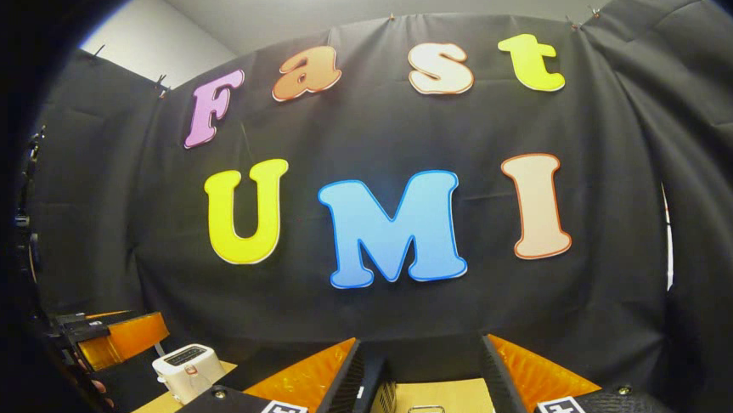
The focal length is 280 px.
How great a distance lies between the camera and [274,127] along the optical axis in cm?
72.4

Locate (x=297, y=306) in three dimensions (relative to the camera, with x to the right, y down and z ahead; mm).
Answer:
(-192, 292, 661)

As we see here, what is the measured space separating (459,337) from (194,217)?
2.835 feet

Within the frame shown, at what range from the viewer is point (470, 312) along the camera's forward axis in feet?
1.826

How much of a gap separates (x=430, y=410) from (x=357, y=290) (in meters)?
0.364

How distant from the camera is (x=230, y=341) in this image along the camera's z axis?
69.2 centimetres

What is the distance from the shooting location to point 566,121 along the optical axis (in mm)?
534

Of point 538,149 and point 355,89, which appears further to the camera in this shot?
point 355,89

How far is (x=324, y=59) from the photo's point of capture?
2.353 ft

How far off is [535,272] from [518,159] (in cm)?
31.1

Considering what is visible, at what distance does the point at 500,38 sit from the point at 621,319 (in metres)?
0.985

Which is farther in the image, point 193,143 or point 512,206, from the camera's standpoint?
point 193,143

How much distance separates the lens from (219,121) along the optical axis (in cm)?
77.6

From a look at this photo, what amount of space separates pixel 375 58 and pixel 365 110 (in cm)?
20.7

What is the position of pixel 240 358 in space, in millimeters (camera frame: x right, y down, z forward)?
(-440, 532, 684)

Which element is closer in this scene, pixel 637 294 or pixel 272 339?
pixel 637 294

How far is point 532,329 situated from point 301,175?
73.5 centimetres

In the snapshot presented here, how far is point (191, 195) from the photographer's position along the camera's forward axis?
0.757 m

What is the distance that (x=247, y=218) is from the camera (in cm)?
71.6

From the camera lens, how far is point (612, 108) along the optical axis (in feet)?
1.493

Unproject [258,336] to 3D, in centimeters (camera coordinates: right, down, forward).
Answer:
(-34.4, 42.2, 68.3)
